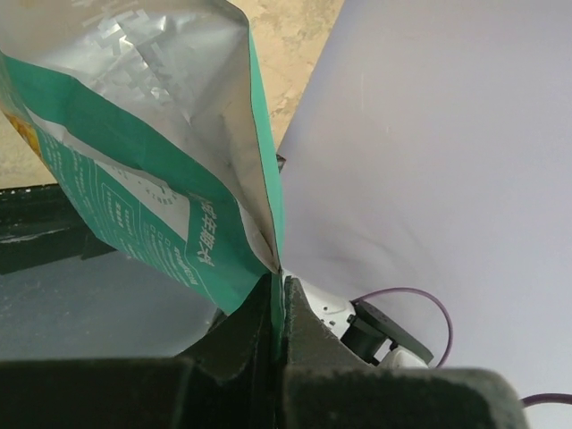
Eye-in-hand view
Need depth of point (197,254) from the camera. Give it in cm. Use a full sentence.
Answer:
Seen from the camera, point (197,254) lies at a depth of 16.1 cm.
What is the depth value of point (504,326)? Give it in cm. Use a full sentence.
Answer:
The z-distance from the camera to point (504,326) is 61.7 cm.
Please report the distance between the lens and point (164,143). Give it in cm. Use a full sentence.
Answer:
Point (164,143) lies at roughly 14.7 cm from the camera.
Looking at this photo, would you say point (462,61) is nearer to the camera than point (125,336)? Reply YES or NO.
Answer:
YES
